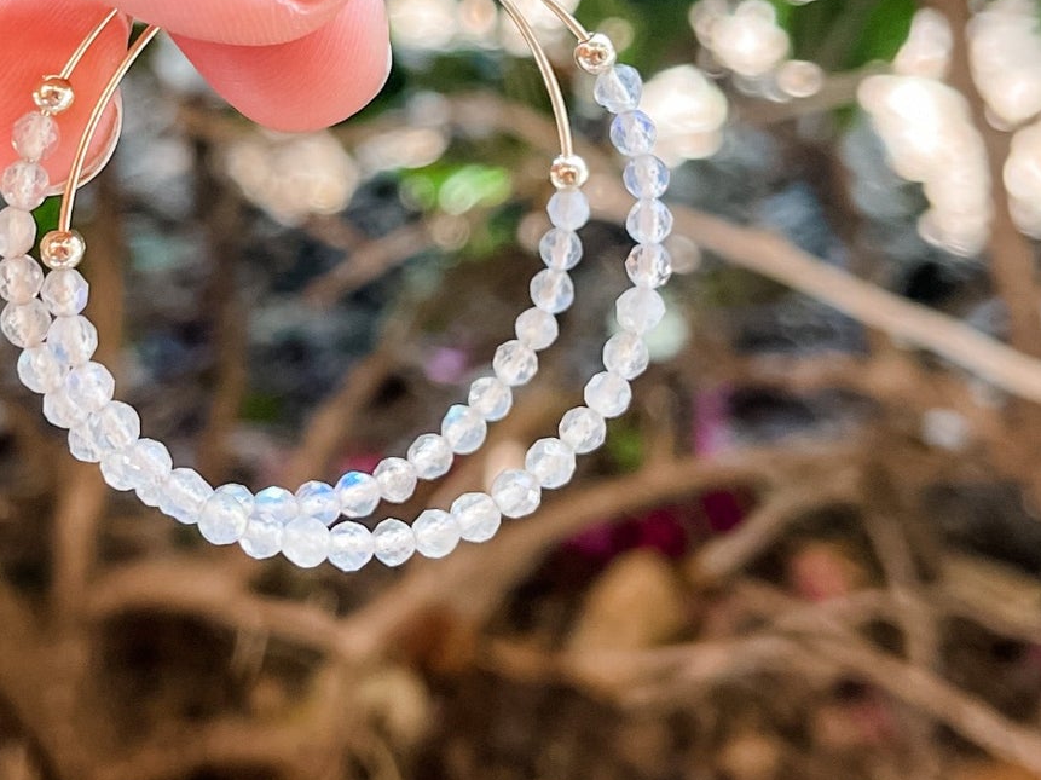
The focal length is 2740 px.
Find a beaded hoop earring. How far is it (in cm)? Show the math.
Pixel: (435, 450)
Edge pixels: (22, 375), (671, 271)
Span in pixels = √((671 - 22)² + (375 - 271)²) = 657 px
Physical span ≈ 4.5 cm
Depth = focal length · physical span / span in pixels = 2740 · 4.5 / 657 = 18.8 cm
